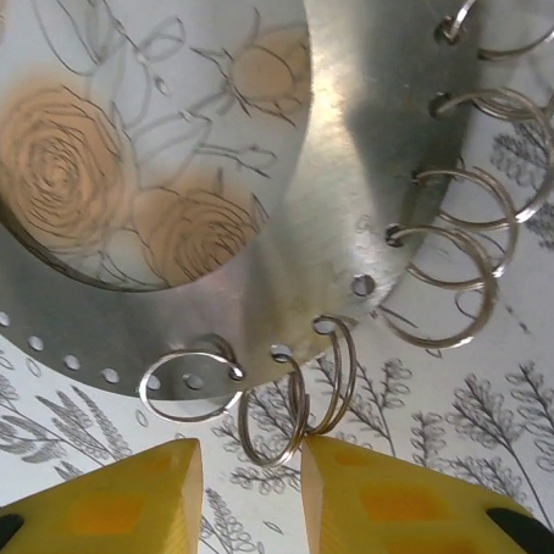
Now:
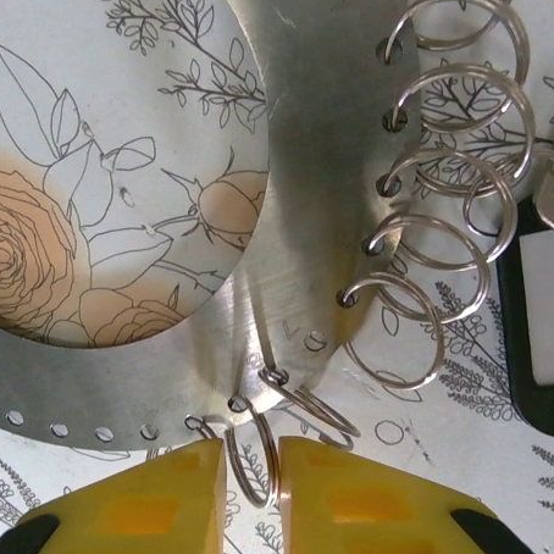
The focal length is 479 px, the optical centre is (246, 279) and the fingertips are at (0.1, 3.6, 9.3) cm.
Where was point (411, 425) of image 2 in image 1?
[499, 289]
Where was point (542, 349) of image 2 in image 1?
out of view
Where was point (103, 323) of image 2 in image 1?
[155, 225]
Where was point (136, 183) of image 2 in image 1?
[169, 70]
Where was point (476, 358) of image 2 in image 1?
out of view
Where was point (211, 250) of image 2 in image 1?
[249, 124]
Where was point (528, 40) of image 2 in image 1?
out of view
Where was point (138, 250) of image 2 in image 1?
[179, 140]
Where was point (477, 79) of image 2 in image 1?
out of view
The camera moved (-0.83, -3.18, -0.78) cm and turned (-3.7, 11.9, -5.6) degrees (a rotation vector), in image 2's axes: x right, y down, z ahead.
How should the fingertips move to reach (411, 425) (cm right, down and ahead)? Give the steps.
Same point in image 1: (499, 289)
Lens distortion: small
Without the rotation = (499, 289) rotated by (3.7, -11.9, 5.6) degrees = (382, 276)
Shift in y = 276 - 425 = -149 px
Pixels from centre = 276 - 279 = -3 px
Depth = (focal length · move down - pixels from centre · move ahead) / shift = (479 · (-3.18) - (-3) · (-0.78)) / (-149) = (-1523.22 - 2.34) / (-149) = -1525.56 / (-149) = 10.2 cm
Right of the camera = (x - centre x) · depth / focal length = (411 - 246) · 10.2 / 479 = 3.5 cm
Down from the camera = (y - centre y) · depth / focal length = (425 - 279) · 10.2 / 479 = 3.1 cm
From the fingertips = (right, down, depth) - fingertips = (3.5, 3.1, 10.2) - (0.1, 3.6, 9.3) = (3.4, -0.5, 0.9) cm
Between the fingers? maybe
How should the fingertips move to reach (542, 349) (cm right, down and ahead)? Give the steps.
Same point in image 1: out of view, so can't triangulate
Estimated depth ≈ 9.4 cm
Right of the camera = (x - centre x) · depth / focal length = (542 - 246) · 9.4 / 479 = 5.8 cm
Down from the camera = (y - centre y) · depth / focal length = (349 - 279) · 9.4 / 479 = 1.4 cm
From the fingertips = (right, down, depth) - fingertips = (5.8, 1.4, 9.4) - (0.1, 3.6, 9.3) = (5.7, -2.2, 0.1) cm
Between the fingers? no
